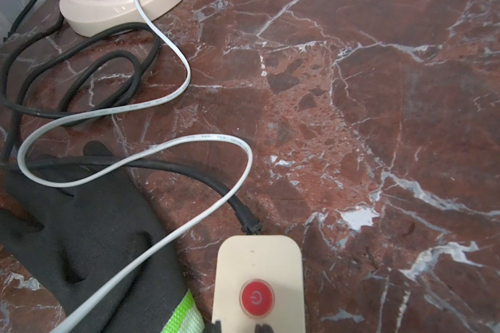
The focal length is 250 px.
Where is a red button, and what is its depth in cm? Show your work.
Position in the image: (257, 292)
Opposite edges: (240, 298), (274, 298)
Apparent size = 274 - 240 = 34 px
True size ≈ 1.7 cm
Distance = focal length × true size / apparent size = 250 × 1.7 / 34 = 12.5 cm
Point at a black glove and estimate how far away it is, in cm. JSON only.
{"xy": [101, 223], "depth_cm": 18.8}
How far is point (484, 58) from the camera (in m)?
0.18
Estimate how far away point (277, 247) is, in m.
0.13
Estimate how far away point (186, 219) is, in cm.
18.5
